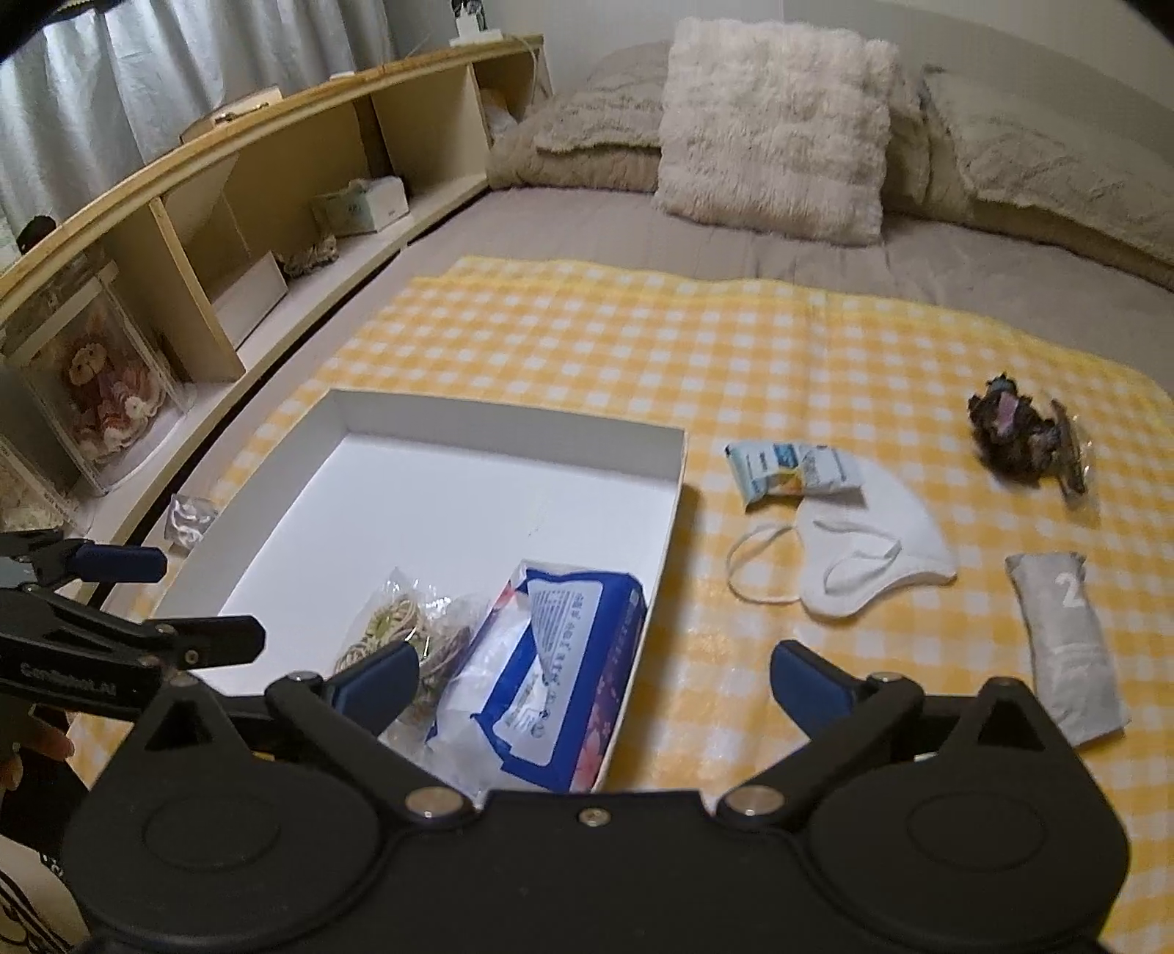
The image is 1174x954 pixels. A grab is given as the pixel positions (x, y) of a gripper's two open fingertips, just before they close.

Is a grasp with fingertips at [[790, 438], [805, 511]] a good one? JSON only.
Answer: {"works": true}

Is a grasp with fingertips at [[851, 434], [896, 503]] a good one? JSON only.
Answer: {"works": false, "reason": "misses"}

